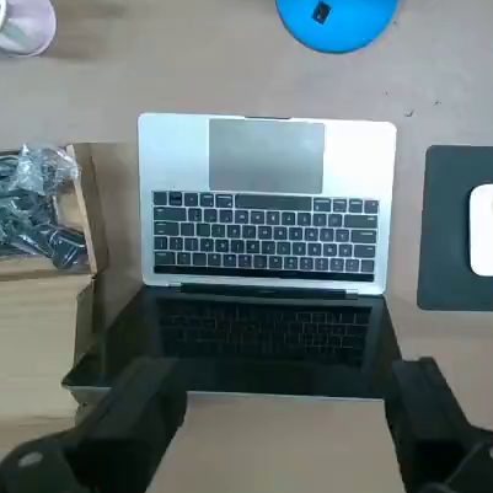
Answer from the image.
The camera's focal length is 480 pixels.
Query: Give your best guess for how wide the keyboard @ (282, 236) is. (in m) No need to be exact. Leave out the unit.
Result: 0.10
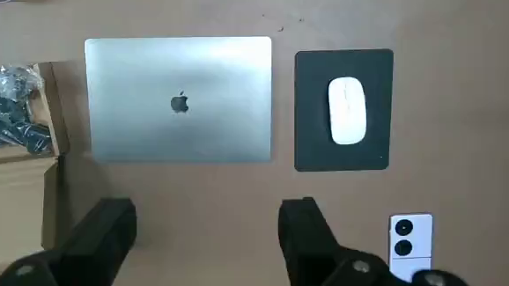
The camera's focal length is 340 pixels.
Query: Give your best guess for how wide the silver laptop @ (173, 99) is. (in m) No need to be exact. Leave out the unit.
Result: 0.21
